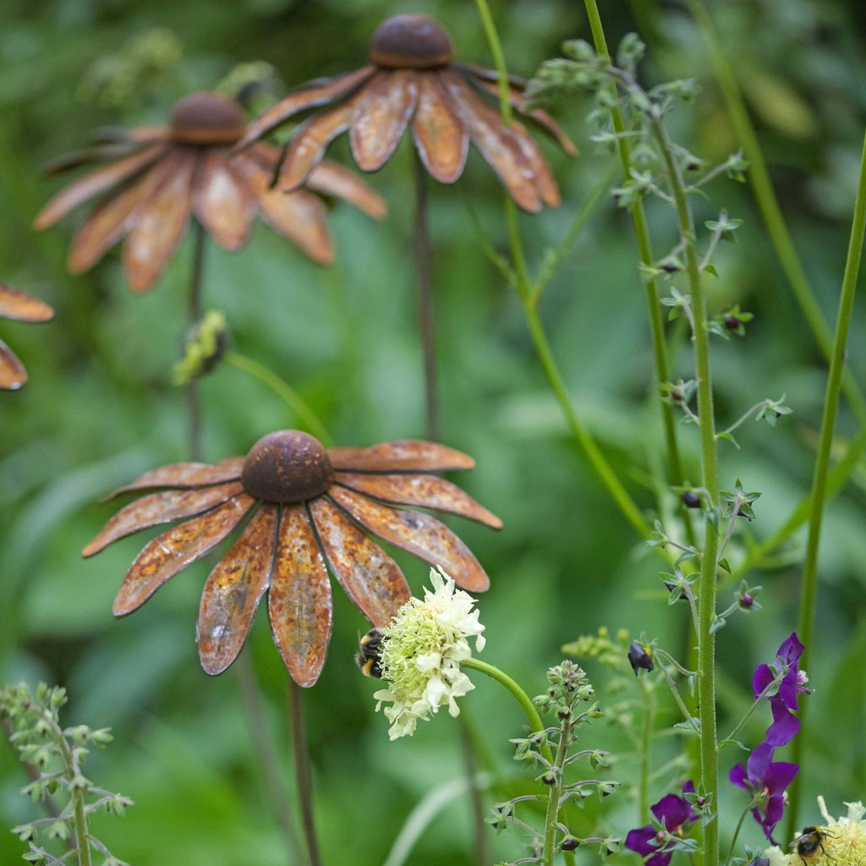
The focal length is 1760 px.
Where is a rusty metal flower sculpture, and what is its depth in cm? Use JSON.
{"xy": [298, 538], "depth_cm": 54.8}
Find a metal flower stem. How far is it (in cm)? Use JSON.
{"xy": [425, 293], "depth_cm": 70.3}
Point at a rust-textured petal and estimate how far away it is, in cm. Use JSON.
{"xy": [300, 599], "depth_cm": 53.1}
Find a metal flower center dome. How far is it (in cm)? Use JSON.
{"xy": [287, 468], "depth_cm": 55.6}
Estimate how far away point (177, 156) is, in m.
0.765
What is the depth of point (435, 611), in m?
0.486
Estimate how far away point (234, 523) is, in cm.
55.7
